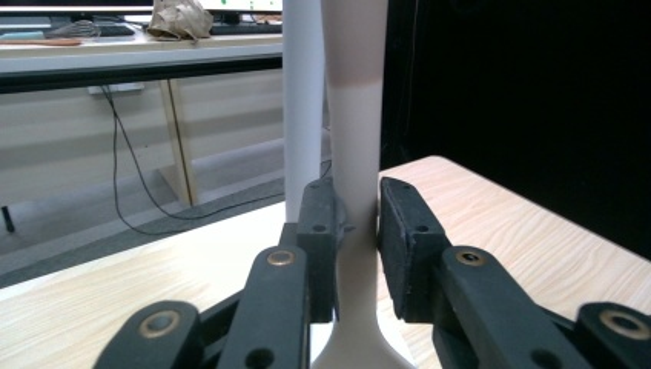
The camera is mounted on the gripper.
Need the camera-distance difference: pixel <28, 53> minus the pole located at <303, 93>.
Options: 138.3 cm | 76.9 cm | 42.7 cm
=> 76.9 cm
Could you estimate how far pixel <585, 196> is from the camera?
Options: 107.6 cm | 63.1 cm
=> 107.6 cm
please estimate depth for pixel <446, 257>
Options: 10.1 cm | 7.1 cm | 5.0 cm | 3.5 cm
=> 7.1 cm
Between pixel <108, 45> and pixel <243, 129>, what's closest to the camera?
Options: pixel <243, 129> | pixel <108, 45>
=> pixel <108, 45>
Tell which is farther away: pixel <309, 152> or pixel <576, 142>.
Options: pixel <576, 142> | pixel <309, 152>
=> pixel <576, 142>
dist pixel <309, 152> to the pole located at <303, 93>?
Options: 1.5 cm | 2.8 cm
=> 2.8 cm
